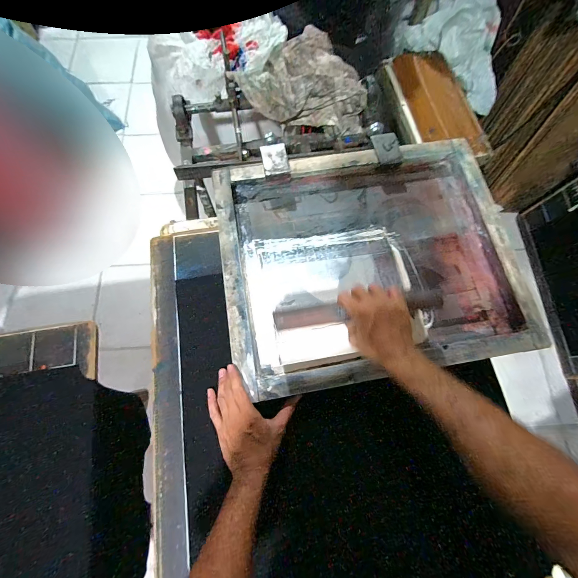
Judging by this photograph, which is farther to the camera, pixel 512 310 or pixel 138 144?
pixel 138 144

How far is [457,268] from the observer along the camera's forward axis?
586 millimetres

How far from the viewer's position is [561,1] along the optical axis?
2.939 feet

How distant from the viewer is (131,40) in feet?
5.84

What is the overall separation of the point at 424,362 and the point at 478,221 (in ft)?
1.30

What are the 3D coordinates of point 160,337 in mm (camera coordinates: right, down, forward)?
(-237, 90, 525)

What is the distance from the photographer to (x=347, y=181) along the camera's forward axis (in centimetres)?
62.2

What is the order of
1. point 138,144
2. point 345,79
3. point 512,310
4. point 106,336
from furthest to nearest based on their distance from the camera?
point 138,144 > point 106,336 > point 345,79 > point 512,310

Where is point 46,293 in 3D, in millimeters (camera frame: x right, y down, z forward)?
(-1185, 23, 1387)

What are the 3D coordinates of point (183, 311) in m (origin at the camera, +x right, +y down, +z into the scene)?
(-0.202, 0.043, 0.544)

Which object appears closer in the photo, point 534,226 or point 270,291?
point 270,291

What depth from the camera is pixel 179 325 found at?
0.53m

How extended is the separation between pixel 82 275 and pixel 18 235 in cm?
30.6

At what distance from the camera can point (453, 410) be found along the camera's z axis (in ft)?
1.09

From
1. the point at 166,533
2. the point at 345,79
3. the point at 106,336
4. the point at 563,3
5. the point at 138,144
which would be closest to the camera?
the point at 166,533

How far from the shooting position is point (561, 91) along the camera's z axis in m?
1.01

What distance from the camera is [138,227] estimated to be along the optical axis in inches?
59.75

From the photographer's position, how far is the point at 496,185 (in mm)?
1448

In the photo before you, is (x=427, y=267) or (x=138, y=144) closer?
(x=427, y=267)

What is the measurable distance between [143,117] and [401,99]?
1499 mm

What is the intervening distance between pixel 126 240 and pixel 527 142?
196.0 cm

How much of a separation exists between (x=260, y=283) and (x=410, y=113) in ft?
2.70

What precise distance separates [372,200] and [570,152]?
1114mm
